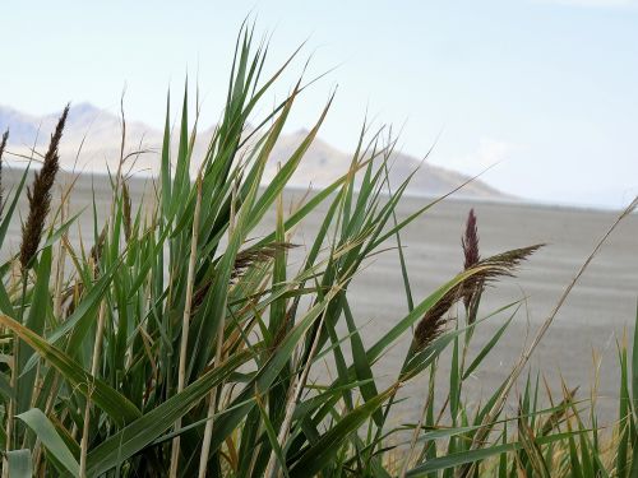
Q1. Guess how far the reed seed tassel at pixel (41, 196) is from the lens. Give it in centimeters. Return JSON.
A1. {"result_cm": 243}

Q2. The point at (129, 270) is how far from the camera? Give it in centimeters. Return JSON.
A2. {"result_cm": 306}

Q3. How far away does the point at (230, 344) sit from the point where this was shot? Give it in centimeters. Return JSON.
A3. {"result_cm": 310}

Q4. distance from camera to the point at (236, 226)? Give it in centimeters. Return JSON.
A4. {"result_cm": 283}

Q5. is the camera less than 500 centimeters away from the point at (77, 329)
Return JSON.
A5. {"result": true}

Q6. Using depth, how far is the point at (230, 344) from the reed seed tassel at pixel (41, 196)? Give it in centimeters. Return JSON.
A6. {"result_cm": 75}

Q7. What is the true 3D distance from the point at (129, 270) to the point at (77, 329)? Give it in centimeters. Return JSON.
A7. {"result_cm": 36}

